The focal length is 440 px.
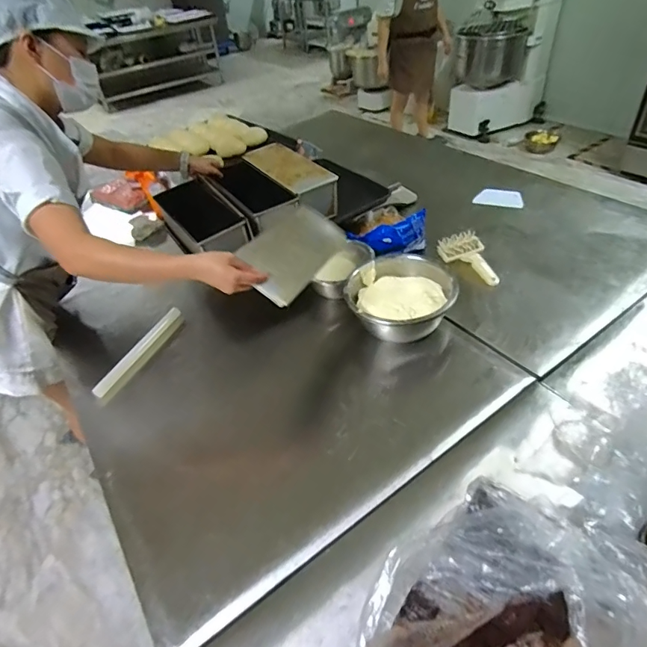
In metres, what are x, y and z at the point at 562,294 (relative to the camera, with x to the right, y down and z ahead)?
(0.589, -0.071, 1.075)

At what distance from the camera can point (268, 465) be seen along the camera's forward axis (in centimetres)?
97.1

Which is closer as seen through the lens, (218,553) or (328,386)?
(218,553)

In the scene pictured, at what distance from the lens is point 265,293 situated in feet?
2.54

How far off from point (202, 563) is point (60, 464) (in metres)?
1.49

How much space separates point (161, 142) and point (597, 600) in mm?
1953

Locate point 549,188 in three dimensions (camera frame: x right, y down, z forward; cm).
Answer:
(74.7, -44.6, 144.1)

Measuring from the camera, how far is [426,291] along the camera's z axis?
3.464 ft

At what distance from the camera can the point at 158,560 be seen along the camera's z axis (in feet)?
2.27

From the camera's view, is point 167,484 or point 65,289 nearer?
point 167,484

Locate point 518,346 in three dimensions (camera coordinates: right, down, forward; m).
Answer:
(0.433, 0.050, 0.966)

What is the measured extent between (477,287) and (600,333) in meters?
0.29

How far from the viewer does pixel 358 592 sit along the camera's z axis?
64.8 centimetres

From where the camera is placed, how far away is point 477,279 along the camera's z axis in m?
1.14

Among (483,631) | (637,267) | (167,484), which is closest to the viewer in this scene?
(483,631)

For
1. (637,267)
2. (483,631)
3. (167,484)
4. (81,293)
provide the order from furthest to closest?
1. (81,293)
2. (637,267)
3. (167,484)
4. (483,631)

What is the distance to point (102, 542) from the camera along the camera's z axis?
1547 millimetres

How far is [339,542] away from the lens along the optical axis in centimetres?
70.1

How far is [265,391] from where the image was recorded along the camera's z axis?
1.12 m

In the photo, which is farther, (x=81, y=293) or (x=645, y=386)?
(x=81, y=293)

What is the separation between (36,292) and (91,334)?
16.2 centimetres

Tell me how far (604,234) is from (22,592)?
6.985 feet

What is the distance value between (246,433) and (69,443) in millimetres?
1254
